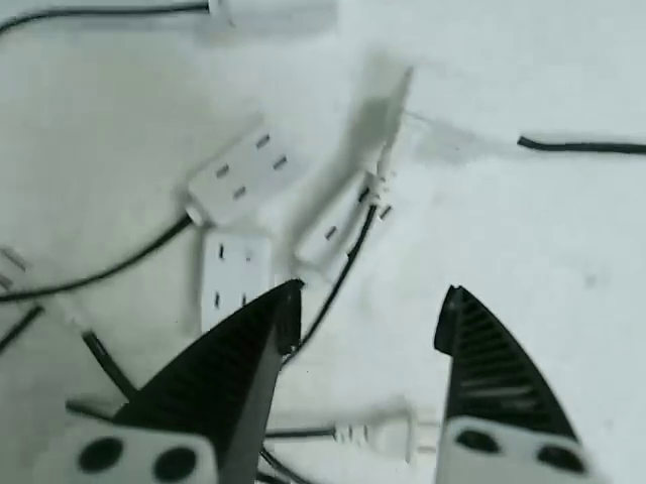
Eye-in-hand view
pixel (x=344, y=429) z distance from camera: 0.217 meters
distance camera to pixel (x=416, y=311): 0.216 meters
lens-to-pixel (x=394, y=414) distance: 0.217 meters
range pixel (x=287, y=26) to pixel (x=491, y=217): 0.130 meters
